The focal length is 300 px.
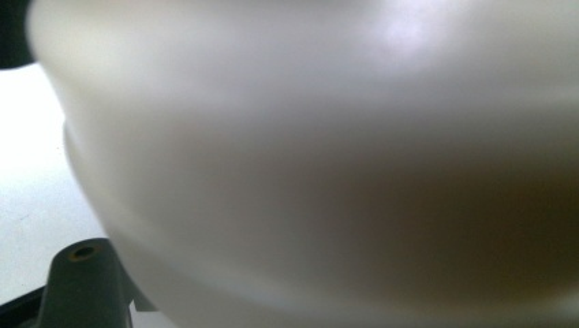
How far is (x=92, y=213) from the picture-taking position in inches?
6.15

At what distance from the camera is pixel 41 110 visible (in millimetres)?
229

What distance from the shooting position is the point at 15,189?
0.167 metres

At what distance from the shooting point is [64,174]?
17.7cm

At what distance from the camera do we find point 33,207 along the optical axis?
15.8cm

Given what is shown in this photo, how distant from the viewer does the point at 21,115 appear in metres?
0.222

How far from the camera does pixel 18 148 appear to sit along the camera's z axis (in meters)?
0.194

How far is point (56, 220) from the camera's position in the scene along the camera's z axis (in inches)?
5.96
